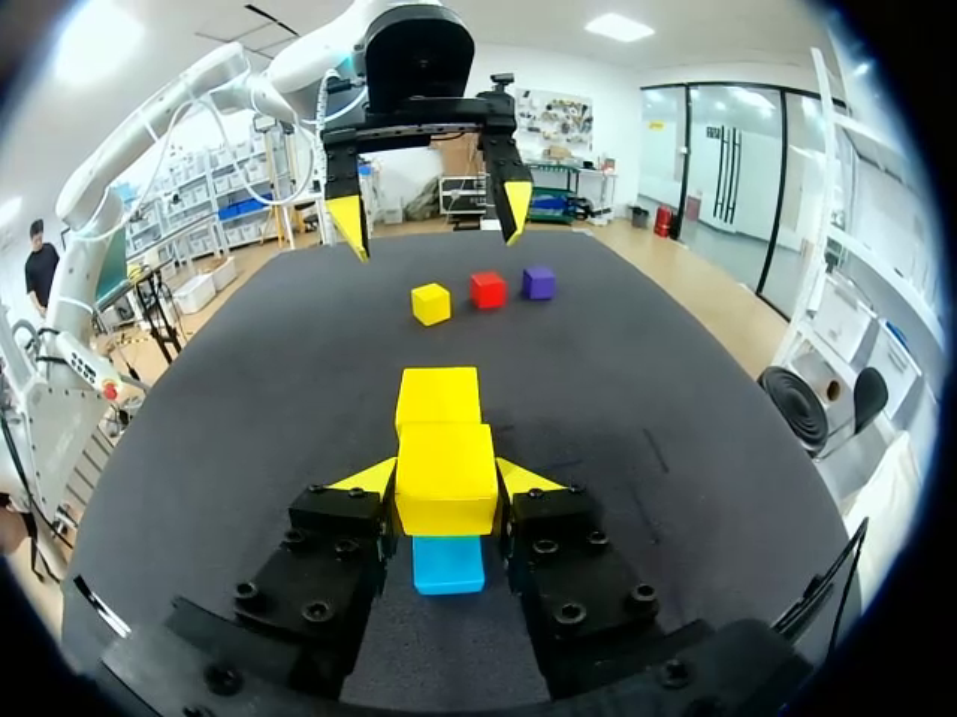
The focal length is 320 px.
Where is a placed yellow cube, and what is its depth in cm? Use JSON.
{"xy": [438, 399], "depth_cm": 11.3}
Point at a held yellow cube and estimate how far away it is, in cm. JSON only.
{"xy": [444, 477], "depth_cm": 8.4}
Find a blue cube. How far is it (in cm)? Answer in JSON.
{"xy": [450, 563], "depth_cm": 11.2}
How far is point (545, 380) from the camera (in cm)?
25.3
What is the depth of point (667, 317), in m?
0.332
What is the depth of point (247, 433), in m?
0.204
